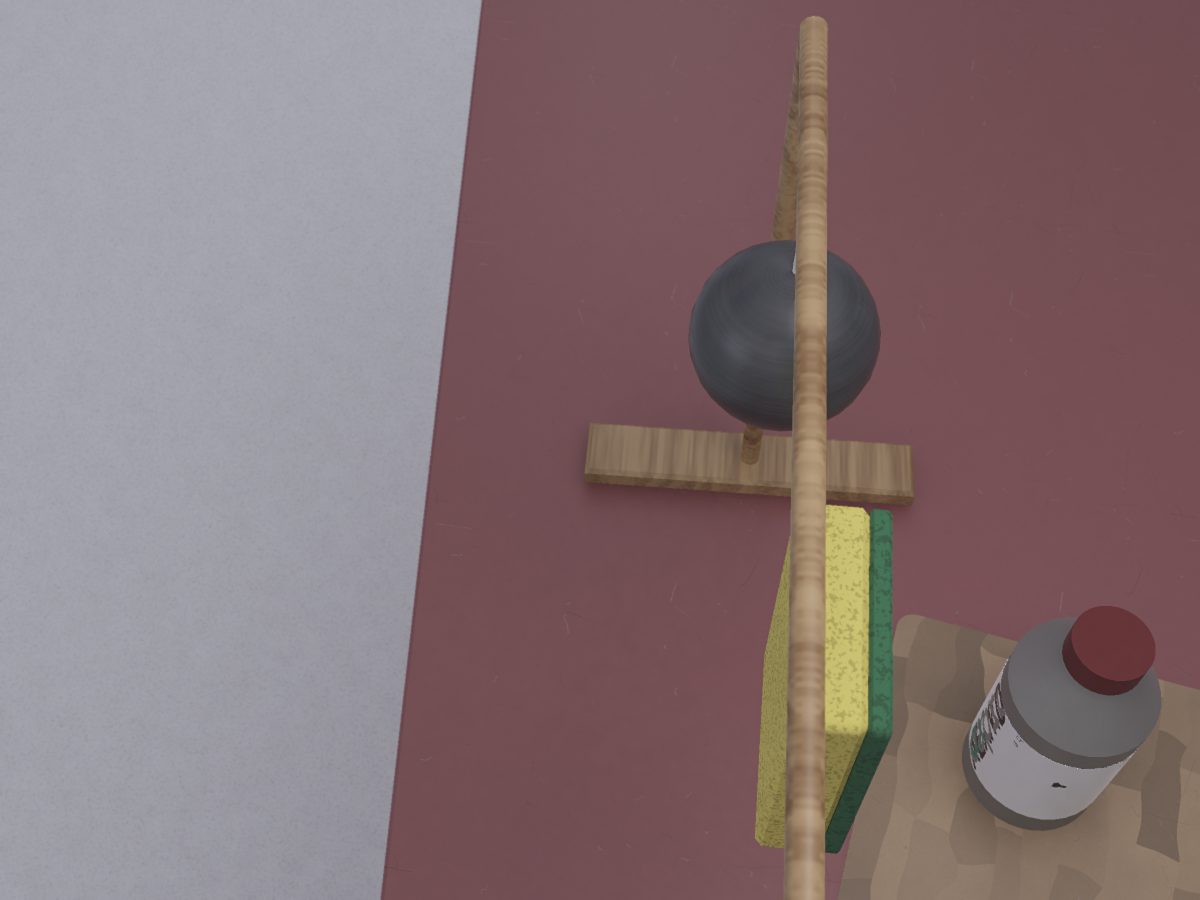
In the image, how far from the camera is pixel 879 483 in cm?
68.4

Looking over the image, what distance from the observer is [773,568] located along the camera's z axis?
67.4 cm

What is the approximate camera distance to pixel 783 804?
0.40 meters

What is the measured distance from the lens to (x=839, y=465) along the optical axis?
0.69 metres

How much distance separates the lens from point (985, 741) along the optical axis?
582mm

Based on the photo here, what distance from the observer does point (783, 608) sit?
0.40 meters

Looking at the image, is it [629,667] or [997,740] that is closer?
[997,740]

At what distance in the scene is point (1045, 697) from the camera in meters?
0.53

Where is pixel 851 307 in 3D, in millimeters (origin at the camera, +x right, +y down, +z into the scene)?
(83, -47, 469)

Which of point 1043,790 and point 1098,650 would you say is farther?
point 1043,790

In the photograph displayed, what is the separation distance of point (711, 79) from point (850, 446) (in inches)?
11.02

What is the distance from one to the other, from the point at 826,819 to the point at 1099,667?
0.515 feet

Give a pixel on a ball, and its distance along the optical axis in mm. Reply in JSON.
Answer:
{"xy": [761, 335], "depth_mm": 464}

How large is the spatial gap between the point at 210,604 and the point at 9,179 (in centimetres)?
72.1

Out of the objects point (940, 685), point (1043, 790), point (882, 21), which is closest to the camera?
point (1043, 790)

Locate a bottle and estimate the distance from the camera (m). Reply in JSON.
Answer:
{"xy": [1063, 718], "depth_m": 0.528}

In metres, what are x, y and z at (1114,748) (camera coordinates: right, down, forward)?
(0.193, 0.112, 0.529)

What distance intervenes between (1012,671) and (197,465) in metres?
1.24

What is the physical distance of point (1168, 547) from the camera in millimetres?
678
